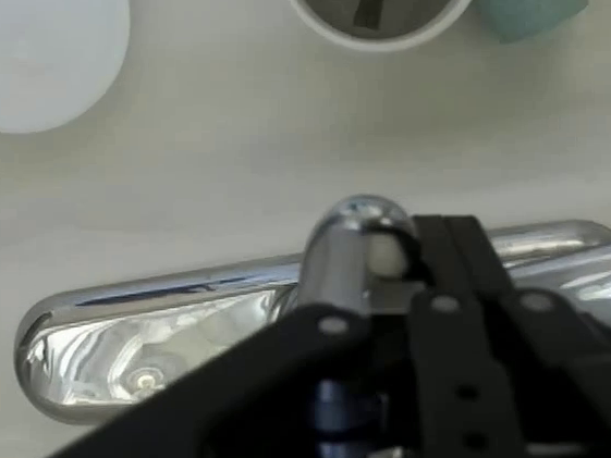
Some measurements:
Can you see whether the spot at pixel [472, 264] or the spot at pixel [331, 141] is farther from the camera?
spot at pixel [331, 141]
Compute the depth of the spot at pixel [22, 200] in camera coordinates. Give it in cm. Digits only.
49.1
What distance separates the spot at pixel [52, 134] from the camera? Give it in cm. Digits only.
49.7
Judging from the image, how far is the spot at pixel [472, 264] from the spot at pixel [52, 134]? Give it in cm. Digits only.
40.4
